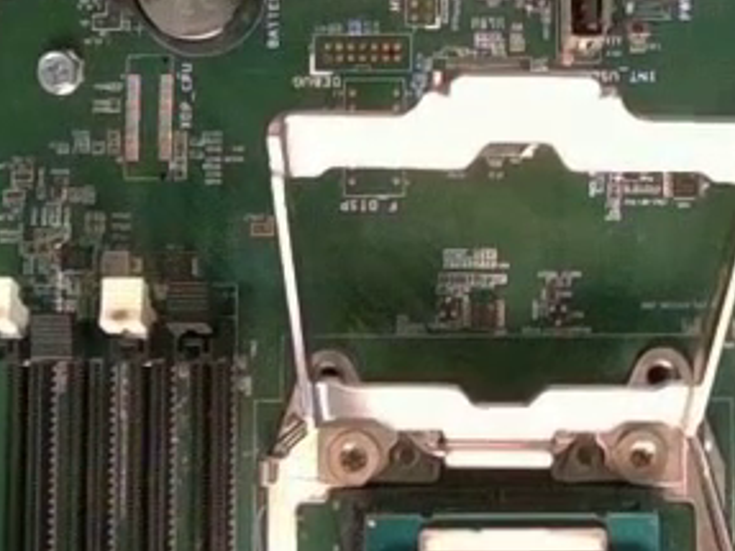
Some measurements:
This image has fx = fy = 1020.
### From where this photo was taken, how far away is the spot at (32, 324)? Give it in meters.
About 0.163 m.

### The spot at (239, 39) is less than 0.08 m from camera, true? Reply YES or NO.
NO.

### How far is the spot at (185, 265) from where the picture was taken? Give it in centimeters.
About 17.5 cm.

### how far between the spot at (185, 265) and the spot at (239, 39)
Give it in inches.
About 1.6 in.

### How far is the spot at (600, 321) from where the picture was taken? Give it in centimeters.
About 16.9 cm.

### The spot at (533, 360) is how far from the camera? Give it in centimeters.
About 17.0 cm.

